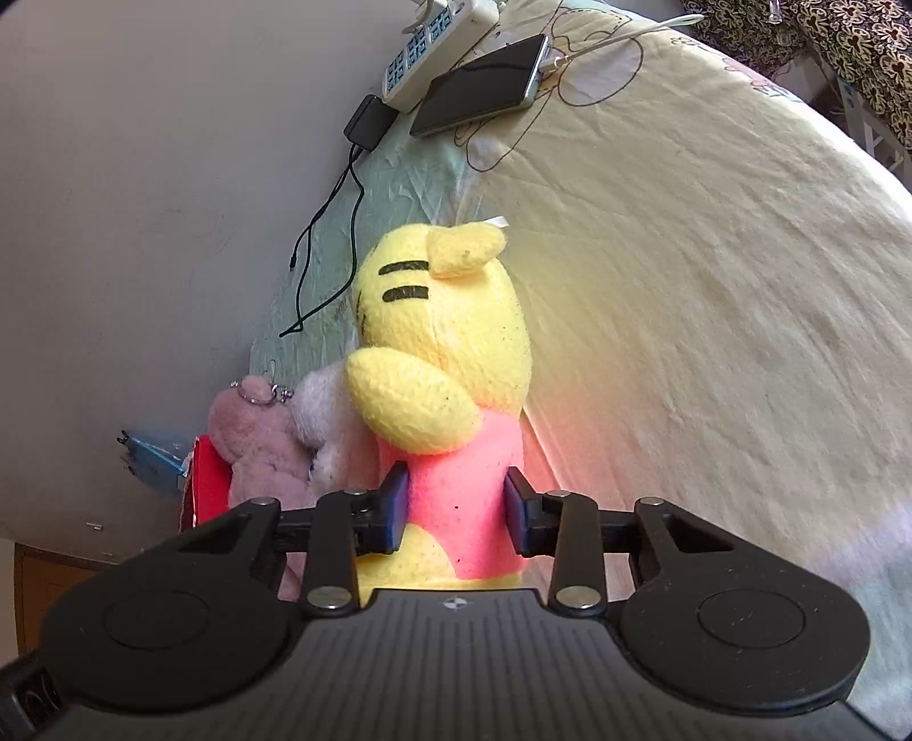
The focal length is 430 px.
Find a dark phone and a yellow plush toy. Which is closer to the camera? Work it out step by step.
Dark phone: at (495, 83), depth ≈ 27.2 cm
Yellow plush toy: at (438, 377), depth ≈ 11.9 cm
Depths: 11.9 < 27.2
Closer to the camera: yellow plush toy
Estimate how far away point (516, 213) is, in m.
0.245
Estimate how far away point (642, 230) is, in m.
0.174
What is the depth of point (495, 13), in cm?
30.4
